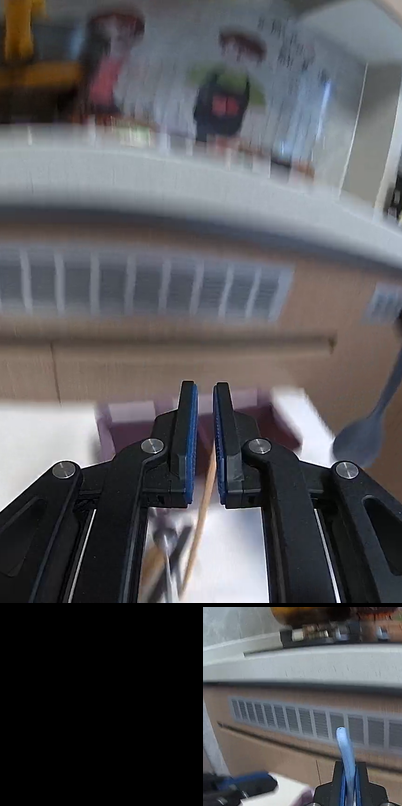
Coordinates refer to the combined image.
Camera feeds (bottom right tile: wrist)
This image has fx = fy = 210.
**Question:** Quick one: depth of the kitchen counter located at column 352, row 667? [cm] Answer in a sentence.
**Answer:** Measured from the camera, the kitchen counter located at column 352, row 667 is 29 centimetres away.

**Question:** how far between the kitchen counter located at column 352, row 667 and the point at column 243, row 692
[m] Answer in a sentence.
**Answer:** The point at column 243, row 692 lies at a distance from the kitchen counter located at column 352, row 667 of about 0.33 metres.

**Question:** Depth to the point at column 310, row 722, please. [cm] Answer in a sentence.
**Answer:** The camera sees the point at column 310, row 722 at a depth of 42 centimetres.

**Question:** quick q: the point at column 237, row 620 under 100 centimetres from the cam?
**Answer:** yes

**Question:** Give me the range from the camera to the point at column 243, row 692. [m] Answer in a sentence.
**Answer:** The estimated depth of the point at column 243, row 692 from the camera is 0.53 metres.

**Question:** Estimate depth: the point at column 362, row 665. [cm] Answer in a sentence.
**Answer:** From the viewpoint of this photo, the point at column 362, row 665 is 28 centimetres away.

